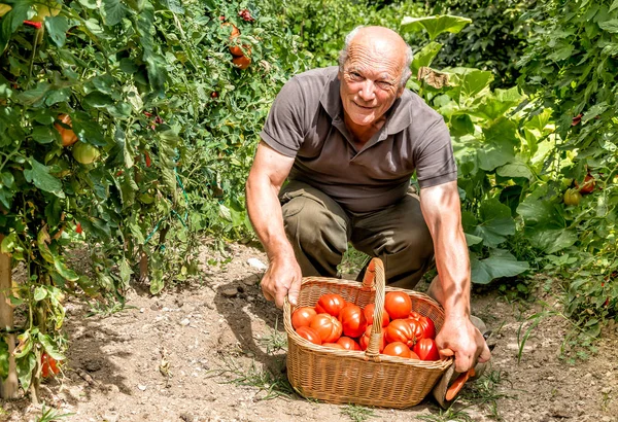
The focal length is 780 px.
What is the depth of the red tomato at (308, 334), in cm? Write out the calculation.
Endpoints: (295, 329), (321, 343)
Real size ≈ 10.5 cm
Size in the image = √((321 − 295)² + (343 − 329)²) = 30 px
Depth = focal length × real size ÷ size in the image = 780 × 10.5 ÷ 30 = 273.0 cm
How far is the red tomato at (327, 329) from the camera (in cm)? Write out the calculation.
Endpoints: (309, 326), (341, 326)
Real size ≈ 11.6 cm
Size in the image = 341 − 309 = 32 px
Depth = focal length × real size ÷ size in the image = 780 × 11.6 ÷ 32 = 282.8 cm
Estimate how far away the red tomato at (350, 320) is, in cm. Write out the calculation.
Endpoints: (352, 303), (352, 338)
Real size ≈ 12.8 cm
Size in the image = 338 − 303 = 35 px
Depth = focal length × real size ÷ size in the image = 780 × 12.8 ÷ 35 = 285.3 cm
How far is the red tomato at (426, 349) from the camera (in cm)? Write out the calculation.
Endpoints: (412, 350), (437, 350)
Real size ≈ 8.8 cm
Size in the image = 437 − 412 = 25 px
Depth = focal length × real size ÷ size in the image = 780 × 8.8 ÷ 25 = 274.6 cm
